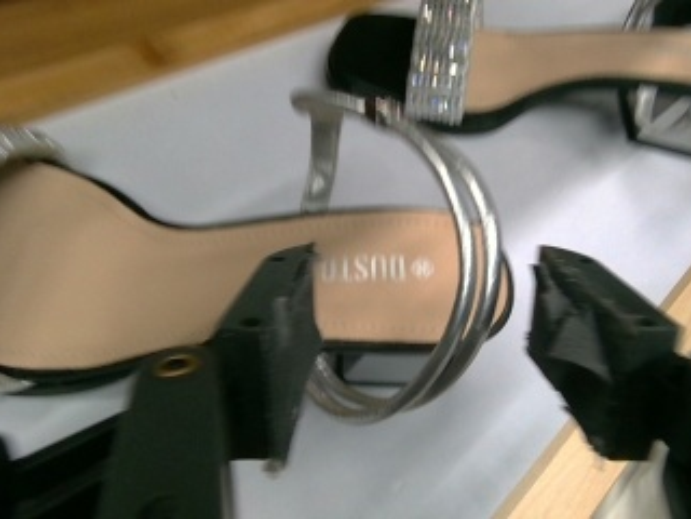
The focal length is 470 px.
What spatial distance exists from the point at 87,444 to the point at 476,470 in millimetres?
144

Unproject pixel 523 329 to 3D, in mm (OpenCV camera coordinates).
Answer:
(80, 31, 203)

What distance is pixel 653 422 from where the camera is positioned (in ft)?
0.232

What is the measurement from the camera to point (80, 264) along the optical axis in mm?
179

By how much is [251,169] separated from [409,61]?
10.3 centimetres

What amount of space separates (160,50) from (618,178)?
26.1 centimetres

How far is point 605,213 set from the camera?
24.5 centimetres

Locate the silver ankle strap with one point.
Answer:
(469,260)

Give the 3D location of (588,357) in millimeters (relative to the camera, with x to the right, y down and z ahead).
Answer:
(42, 17, 77)

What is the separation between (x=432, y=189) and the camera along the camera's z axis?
0.780 feet

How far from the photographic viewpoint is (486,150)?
0.257 metres

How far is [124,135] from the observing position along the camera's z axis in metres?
0.231

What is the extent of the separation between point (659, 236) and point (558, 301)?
0.203 m

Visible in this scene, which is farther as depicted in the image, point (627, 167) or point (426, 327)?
point (627, 167)

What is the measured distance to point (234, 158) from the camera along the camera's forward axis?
0.232 meters

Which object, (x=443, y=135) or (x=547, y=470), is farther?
(x=443, y=135)

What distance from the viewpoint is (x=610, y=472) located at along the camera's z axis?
0.569 ft

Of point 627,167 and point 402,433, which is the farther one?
point 627,167
